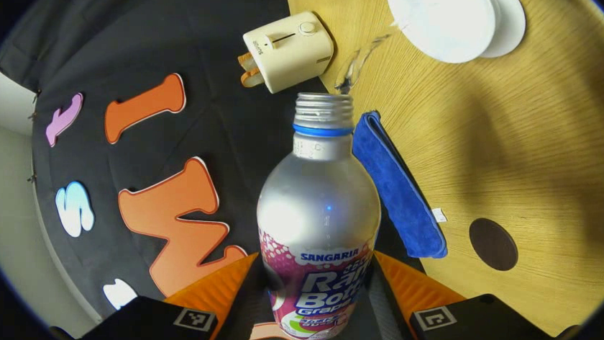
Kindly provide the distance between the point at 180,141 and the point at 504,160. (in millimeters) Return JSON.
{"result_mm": 623}
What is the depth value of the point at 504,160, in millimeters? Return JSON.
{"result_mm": 146}
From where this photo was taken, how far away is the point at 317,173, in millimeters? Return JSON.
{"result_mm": 90}
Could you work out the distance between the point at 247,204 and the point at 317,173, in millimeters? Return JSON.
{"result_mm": 431}
